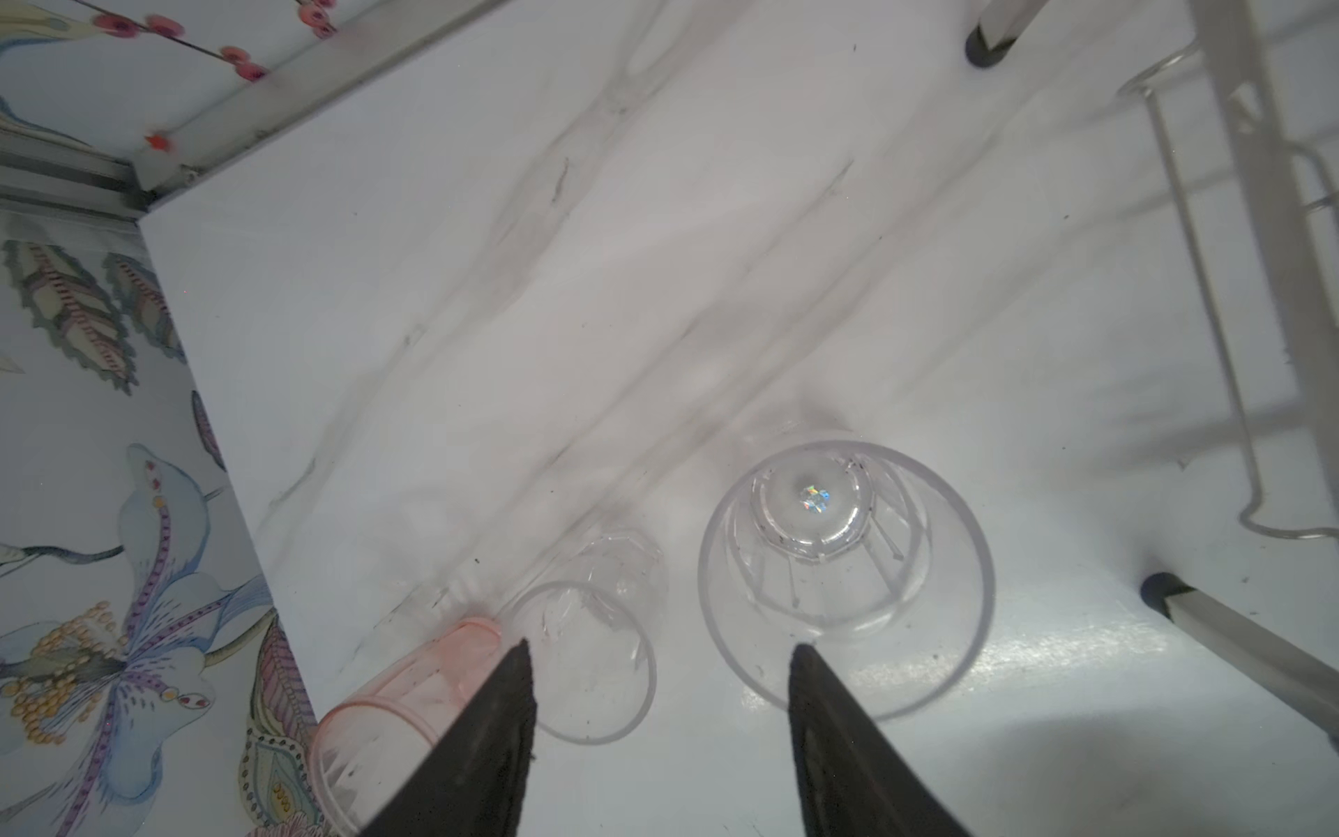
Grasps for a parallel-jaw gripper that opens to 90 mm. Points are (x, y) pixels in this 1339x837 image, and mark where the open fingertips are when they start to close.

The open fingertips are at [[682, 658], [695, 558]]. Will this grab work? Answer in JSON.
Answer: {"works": false, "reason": "slips"}

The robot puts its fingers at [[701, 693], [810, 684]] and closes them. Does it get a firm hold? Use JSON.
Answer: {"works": false, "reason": "slips"}

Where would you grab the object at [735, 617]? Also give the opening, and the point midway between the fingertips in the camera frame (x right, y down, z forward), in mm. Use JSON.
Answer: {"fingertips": [[688, 635], [799, 624]], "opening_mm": 53, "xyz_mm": [38, 100, 225]}

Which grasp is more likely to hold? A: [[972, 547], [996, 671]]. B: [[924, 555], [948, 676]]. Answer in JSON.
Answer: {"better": "B", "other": "slips"}

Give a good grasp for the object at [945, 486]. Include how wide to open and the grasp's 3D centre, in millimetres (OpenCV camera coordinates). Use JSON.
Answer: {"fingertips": [[876, 577], [1004, 644]], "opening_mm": 57, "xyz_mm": [120, 83, 204]}

